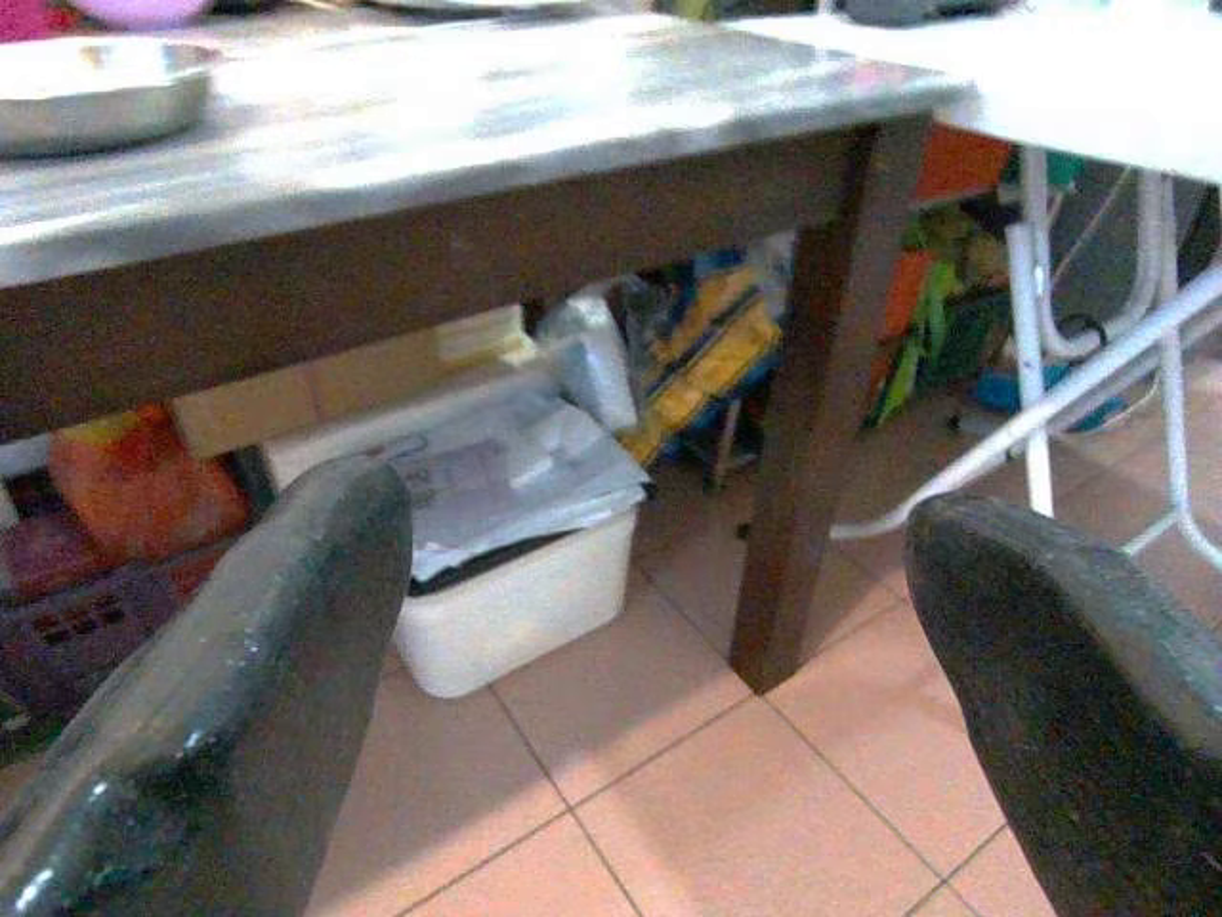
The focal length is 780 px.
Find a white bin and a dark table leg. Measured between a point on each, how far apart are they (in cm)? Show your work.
White bin: at (464, 635), depth: about 86.9 cm
Dark table leg: at (846, 256), depth: about 58.6 cm
Offset in the image plane: about 49.4 cm
Depth offset = 86.9 - 58.6 = 28.3 cm
Straight-line distance = sqrt(offset in the image plane^2 + depth offset^2) = sqrt(49.4^2 + 28.3^2) = 56.9 cm
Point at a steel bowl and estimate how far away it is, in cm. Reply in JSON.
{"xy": [73, 94], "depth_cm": 33.5}
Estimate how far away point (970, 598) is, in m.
0.087
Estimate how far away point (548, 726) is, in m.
0.910
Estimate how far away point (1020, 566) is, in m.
0.078
